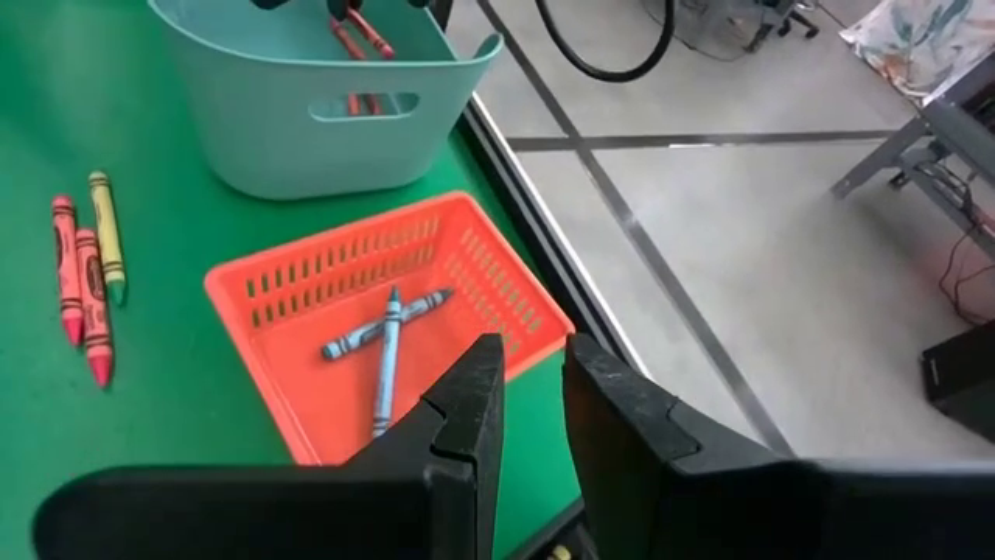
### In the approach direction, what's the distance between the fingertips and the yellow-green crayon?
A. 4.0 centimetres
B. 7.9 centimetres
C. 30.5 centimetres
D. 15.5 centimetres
D

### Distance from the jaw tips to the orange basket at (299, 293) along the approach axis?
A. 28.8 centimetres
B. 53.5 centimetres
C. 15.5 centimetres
C

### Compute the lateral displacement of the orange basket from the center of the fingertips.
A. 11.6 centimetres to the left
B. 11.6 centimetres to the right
A

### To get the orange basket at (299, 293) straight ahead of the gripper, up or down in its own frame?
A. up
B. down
B

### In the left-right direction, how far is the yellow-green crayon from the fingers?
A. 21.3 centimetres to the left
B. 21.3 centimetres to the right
A

